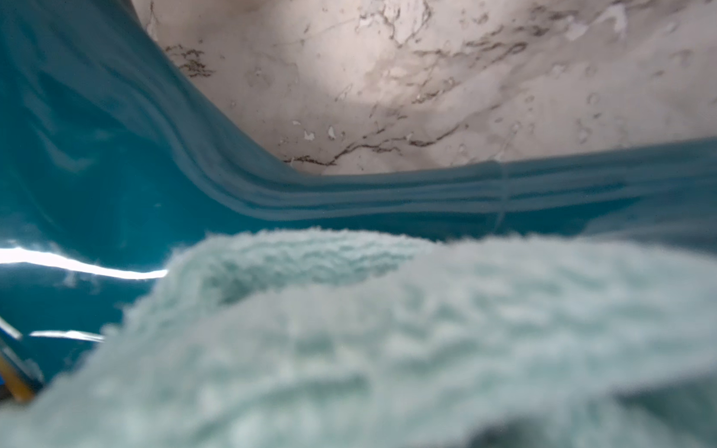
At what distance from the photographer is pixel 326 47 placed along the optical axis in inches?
4.55

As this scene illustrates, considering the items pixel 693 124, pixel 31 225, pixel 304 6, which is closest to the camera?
pixel 31 225

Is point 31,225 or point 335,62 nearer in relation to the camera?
point 31,225

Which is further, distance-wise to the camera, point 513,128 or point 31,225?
point 513,128

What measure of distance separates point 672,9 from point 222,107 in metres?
0.16

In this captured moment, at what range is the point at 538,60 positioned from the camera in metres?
0.10

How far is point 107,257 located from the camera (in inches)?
2.59

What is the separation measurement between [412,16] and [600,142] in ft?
0.25

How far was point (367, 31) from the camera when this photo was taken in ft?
0.36

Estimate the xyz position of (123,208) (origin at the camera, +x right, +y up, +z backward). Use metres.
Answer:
(-0.055, 0.003, -0.066)

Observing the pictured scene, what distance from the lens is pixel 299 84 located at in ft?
0.39

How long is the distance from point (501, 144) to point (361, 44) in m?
0.06

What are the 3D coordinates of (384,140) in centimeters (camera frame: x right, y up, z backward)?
(1.0, 3.0, -11.4)

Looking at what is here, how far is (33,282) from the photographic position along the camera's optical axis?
2.61 inches

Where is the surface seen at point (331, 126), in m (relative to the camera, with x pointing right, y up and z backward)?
(-0.011, 0.037, -0.118)

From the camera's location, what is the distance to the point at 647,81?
0.09 m

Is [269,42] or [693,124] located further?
[269,42]

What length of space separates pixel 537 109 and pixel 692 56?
42 millimetres

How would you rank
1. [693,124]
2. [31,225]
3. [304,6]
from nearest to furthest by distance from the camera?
[31,225]
[693,124]
[304,6]

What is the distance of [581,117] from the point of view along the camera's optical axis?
0.10m

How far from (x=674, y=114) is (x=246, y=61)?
0.15 metres

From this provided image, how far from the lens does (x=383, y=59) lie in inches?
4.36

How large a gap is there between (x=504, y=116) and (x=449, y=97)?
0.02 meters
